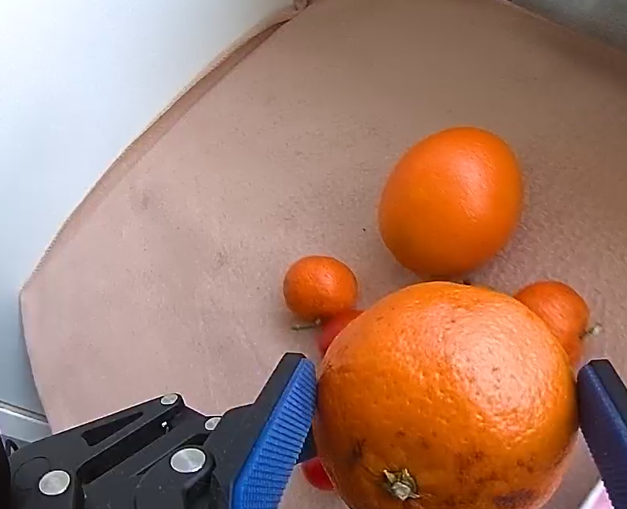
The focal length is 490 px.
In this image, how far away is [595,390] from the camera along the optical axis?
9.1 centimetres

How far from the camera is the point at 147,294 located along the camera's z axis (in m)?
0.321

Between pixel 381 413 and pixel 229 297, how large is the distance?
0.196 metres

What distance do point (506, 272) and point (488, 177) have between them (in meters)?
0.052

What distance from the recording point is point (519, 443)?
0.092m

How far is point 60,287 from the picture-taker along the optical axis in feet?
1.233

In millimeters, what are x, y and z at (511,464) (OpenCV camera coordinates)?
(40, 46, 92)

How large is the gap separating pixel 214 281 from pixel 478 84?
0.206m

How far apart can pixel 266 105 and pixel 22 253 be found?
26.5cm

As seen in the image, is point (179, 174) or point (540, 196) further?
point (179, 174)

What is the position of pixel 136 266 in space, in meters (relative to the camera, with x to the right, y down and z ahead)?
(-0.131, 0.009, 0.339)

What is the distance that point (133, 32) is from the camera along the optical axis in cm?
34.5

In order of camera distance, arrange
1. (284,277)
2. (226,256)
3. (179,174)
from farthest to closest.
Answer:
1. (179,174)
2. (226,256)
3. (284,277)

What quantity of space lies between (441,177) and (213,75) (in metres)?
0.276

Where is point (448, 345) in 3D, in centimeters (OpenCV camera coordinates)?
(2.9, 2.0, 10.2)

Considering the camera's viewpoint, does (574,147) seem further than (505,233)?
Yes

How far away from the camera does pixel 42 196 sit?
380 millimetres

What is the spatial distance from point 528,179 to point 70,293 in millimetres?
348

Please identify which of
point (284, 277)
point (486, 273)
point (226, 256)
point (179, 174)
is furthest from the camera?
point (179, 174)

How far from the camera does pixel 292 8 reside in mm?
403

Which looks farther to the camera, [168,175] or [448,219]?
[168,175]

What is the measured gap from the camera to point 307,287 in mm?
237

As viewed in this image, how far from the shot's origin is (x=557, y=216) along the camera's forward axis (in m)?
0.222
